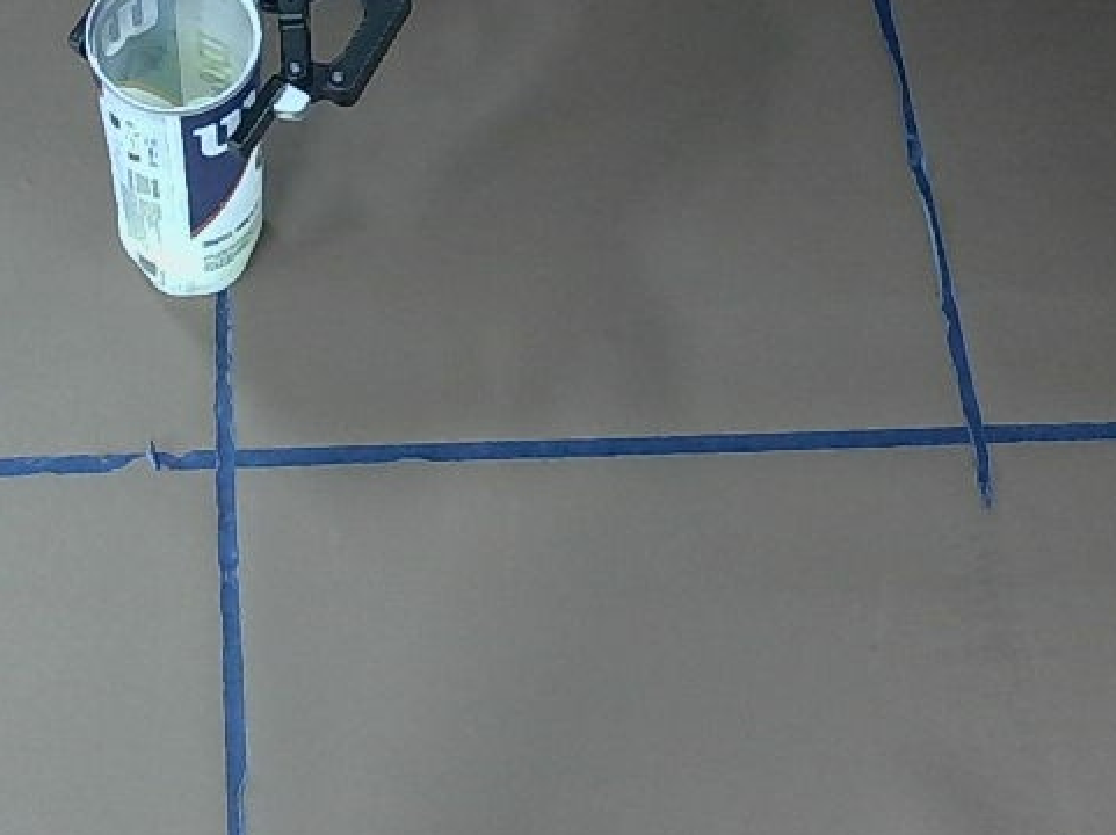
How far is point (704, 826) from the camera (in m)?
0.77
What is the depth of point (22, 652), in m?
0.79
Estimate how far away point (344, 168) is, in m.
0.91
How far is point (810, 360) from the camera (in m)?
0.88
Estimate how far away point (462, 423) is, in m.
0.85
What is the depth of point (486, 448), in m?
0.84
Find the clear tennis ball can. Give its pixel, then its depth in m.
(175, 45), 0.764 m
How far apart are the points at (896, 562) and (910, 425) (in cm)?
7.7
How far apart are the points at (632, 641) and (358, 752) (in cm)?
14.9
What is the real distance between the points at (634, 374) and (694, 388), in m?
0.03
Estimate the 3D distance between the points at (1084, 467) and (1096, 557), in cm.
4.8
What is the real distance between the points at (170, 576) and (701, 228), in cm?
35.1
